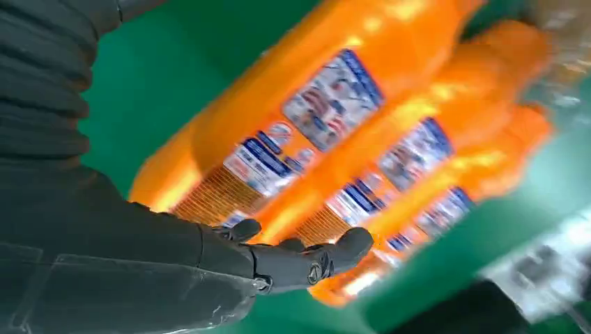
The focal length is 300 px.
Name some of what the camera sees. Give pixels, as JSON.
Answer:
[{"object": "labelled bottles", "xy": [314, 111]}]

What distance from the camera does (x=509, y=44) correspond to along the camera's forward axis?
0.779ft
